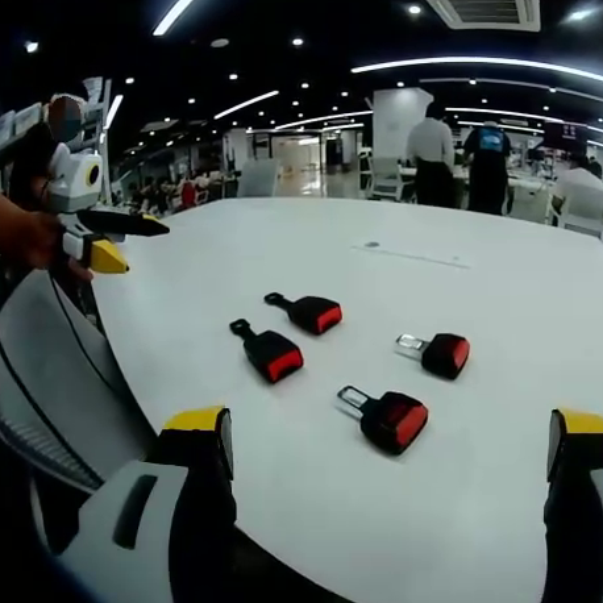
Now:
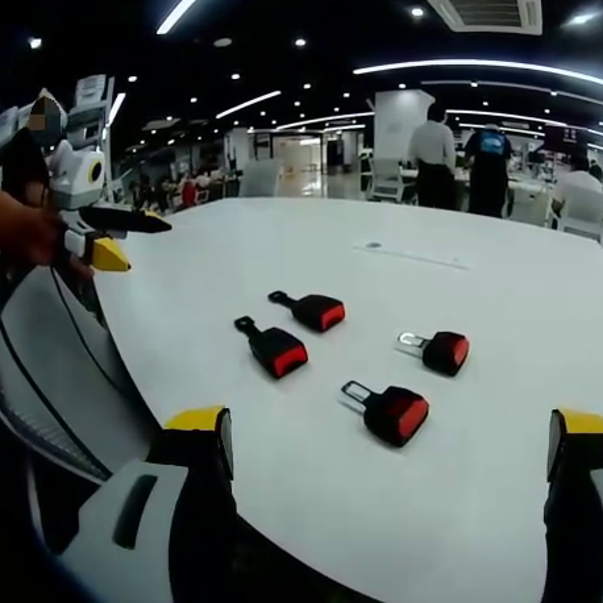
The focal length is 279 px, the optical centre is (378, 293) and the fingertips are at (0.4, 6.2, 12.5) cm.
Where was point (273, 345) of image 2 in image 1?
[268, 349]
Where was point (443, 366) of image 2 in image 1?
[442, 369]
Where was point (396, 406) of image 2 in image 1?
[394, 412]
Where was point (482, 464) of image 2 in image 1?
[482, 470]
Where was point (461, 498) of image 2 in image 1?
[460, 506]
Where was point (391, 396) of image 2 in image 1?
[389, 402]
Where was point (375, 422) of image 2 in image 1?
[372, 429]
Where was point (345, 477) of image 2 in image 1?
[341, 485]
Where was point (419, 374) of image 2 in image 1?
[418, 378]
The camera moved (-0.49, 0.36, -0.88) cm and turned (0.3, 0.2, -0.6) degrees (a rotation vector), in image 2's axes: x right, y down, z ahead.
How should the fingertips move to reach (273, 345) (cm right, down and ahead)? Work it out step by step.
Same point in image 1: (268, 349)
Lens distortion: small
Corrected for the turn = (268, 349) rotated by (-0.3, -0.2, 0.6) degrees = (266, 349)
Shift in x = 266 − 273 = -7 px, too small to triangulate
Depth ≈ 32.5 cm
Right of the camera ≈ -13.0 cm
Down from the camera ≈ 6.5 cm
From the fingertips = (right, down, depth) − fingertips = (-13.0, 6.5, 32.5) − (0.4, 6.2, 12.5) = (-13.4, 0.3, 20.0) cm
Between the fingers? no
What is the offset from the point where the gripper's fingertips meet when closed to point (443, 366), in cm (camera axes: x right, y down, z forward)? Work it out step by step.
Same point in image 1: (442, 369)
Lens distortion: small
Corrected for the turn = (442, 369) rotated by (-0.3, -0.2, 0.6) degrees = (440, 371)
Shift in y = 371 − 366 = 5 px, too small to triangulate
Depth ≈ 32.4 cm
Right of the camera ≈ 7.8 cm
Down from the camera ≈ 8.9 cm
From the fingertips = (right, down, depth) − fingertips = (7.8, 8.9, 32.4) − (0.4, 6.2, 12.5) = (7.4, 2.7, 19.9) cm
Between the fingers? no
